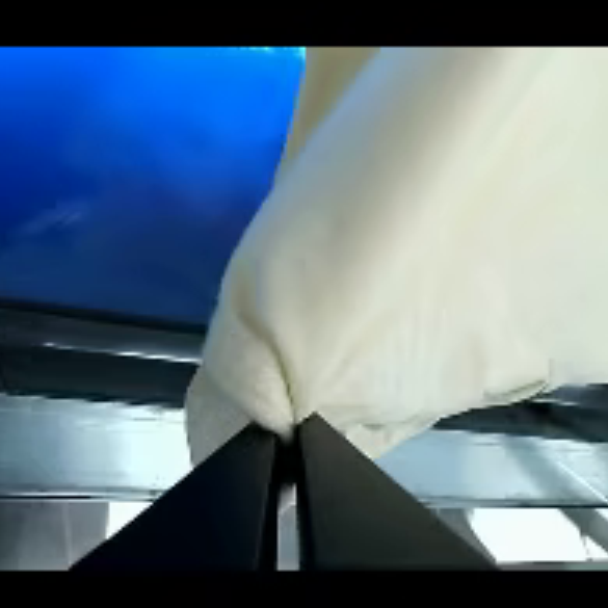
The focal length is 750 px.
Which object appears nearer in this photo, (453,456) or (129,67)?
(129,67)

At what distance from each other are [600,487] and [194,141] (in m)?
0.30

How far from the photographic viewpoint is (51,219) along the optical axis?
0.27 m

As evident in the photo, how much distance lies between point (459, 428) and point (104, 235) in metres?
0.20

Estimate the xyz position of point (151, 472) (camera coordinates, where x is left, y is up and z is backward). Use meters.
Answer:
(0.063, -0.069, -0.305)

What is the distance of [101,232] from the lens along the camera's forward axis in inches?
10.78

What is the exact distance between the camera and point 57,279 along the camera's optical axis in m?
0.27

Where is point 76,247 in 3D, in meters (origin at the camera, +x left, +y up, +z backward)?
(0.083, 0.021, -0.272)

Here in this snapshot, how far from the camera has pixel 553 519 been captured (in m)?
0.42

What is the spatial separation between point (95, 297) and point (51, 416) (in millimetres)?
48

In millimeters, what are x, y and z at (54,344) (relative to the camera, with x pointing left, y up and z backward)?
(94, -15, -278)

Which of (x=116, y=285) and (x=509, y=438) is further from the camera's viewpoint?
(x=509, y=438)

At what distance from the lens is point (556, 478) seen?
408 mm

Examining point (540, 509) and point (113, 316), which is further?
point (540, 509)

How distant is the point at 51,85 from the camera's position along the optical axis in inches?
9.80

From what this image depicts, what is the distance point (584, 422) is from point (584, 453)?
0.02 meters

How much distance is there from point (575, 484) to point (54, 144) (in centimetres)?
32.4

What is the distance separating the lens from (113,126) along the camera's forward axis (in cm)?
26.2

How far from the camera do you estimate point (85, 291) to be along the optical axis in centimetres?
27.9

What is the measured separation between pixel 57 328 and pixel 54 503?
0.07 m

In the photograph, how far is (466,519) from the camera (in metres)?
0.39
